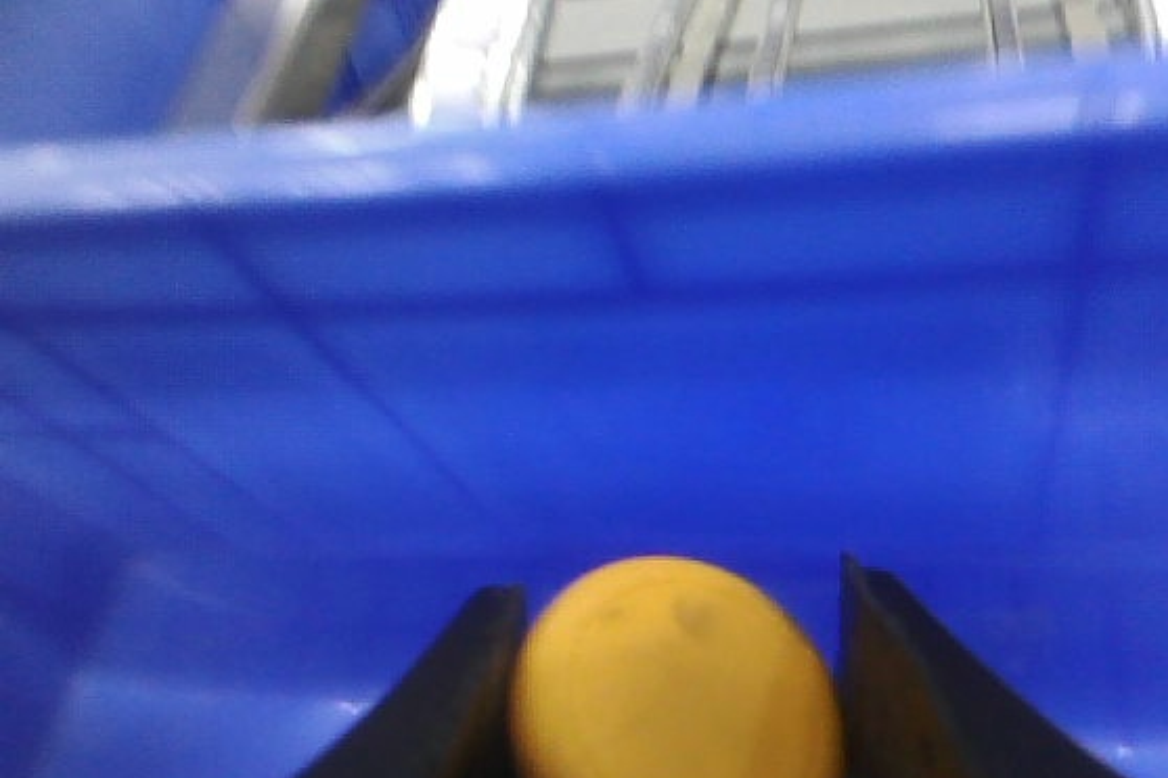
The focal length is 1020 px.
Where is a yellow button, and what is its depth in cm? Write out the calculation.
Pixel: (677, 722)
Endpoints: (513, 728), (840, 728)
Apparent span = 840 - 513 = 327 px
True span ≈ 3.2 cm
Depth = focal length × true span / apparent span = 1020 × 3.2 / 327 = 10.0 cm
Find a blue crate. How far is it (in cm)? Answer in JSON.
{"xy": [993, 335], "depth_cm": 16.0}
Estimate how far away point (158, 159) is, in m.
0.169
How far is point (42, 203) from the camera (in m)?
0.166
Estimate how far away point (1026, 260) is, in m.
0.144
